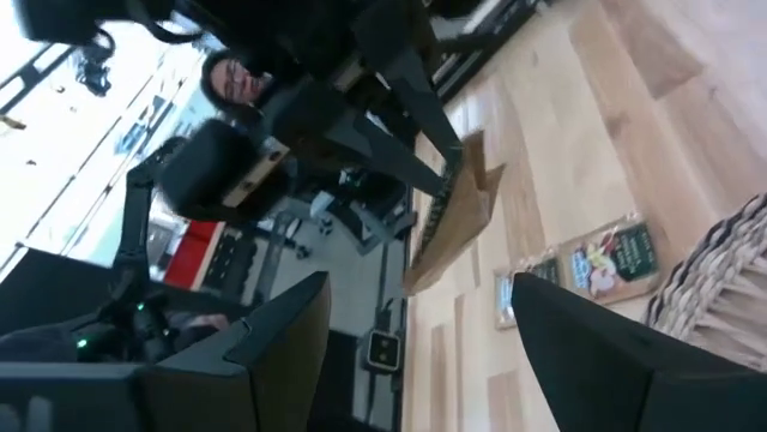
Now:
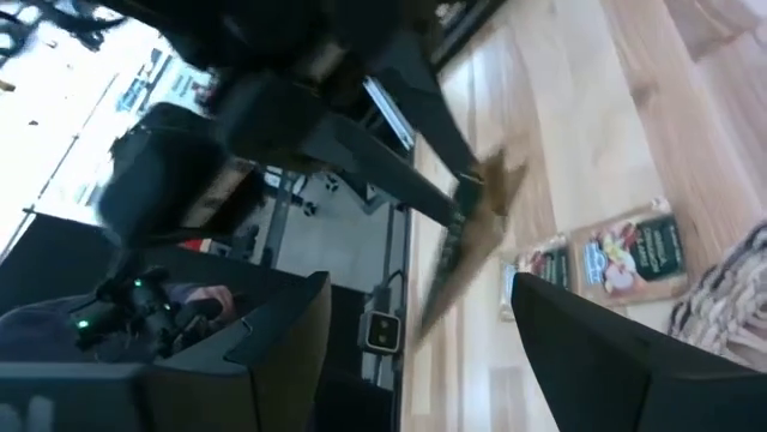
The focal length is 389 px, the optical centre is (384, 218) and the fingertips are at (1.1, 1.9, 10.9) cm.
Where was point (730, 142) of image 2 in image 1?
[687, 161]
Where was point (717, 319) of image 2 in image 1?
[685, 308]
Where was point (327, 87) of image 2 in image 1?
[350, 96]
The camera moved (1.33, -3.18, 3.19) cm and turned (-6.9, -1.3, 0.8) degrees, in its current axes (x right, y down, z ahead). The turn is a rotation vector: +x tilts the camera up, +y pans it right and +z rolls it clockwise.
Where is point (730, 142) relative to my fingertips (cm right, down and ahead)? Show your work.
Same point in image 1: (687, 161)
Lens distortion: small
Corrected for the turn = (687, 161) rotated by (6.9, 1.3, -0.8) degrees = (709, 106)
Parallax in y = 106 - 142 = -36 px
Pixels from centre = 106 - 218 = -112 px
Depth = (focal length × move down - pixels from centre × move ahead) / parallax = (389 × (-3.18) - (-112) × 3.19) / (-36) = (-1237.02 - (-357.28)) / (-36) = -879.74 / (-36) = 24.4 cm
Right of the camera ≈ 22.0 cm
Down from the camera ≈ -4.9 cm
From the fingertips = (right, down, depth) - fingertips = (22.0, -4.9, 24.4) - (1.1, 1.9, 10.9) = (20.9, -6.8, 13.5) cm
If I closed now, would that point be between the fingertips? no
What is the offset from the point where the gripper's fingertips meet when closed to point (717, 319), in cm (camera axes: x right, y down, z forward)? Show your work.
Same point in image 1: (685, 308)
Lens distortion: small
Corrected for the turn = (685, 308) rotated by (6.9, 1.3, -0.8) degrees = (694, 257)
Parallax in y = 257 - 319 = -62 px
Pixels from centre = 257 - 218 = 39 px
Depth = (focal length × move down - pixels from centre × move ahead) / parallax = (389 × (-3.18) - 39 × 3.19) / (-62) = (-1237.02 - 124.41) / (-62) = -1361.43 / (-62) = 22.0 cm
Right of the camera ≈ 19.1 cm
Down from the camera ≈ 5.7 cm
From the fingertips = (right, down, depth) - fingertips = (19.1, 5.7, 22.0) - (1.1, 1.9, 10.9) = (18.0, 3.8, 11.1) cm
If I closed now, would that point be between the fingertips? no
